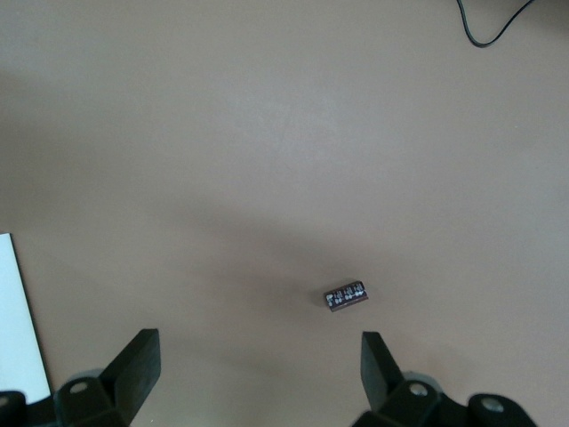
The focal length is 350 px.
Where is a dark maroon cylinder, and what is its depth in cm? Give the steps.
Position in the image: (348, 295)
Edge pixels: (326, 303), (365, 288)
Size in the image = sqrt((365 - 326)^2 + (303 - 288)^2) = 42 px
Real size ≈ 6.3 cm
Depth = focal length * real size / size in the image = 350 * 6.3 / 42 = 52.5 cm
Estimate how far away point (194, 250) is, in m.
0.55
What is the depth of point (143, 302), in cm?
56.3
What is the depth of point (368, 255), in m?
0.55
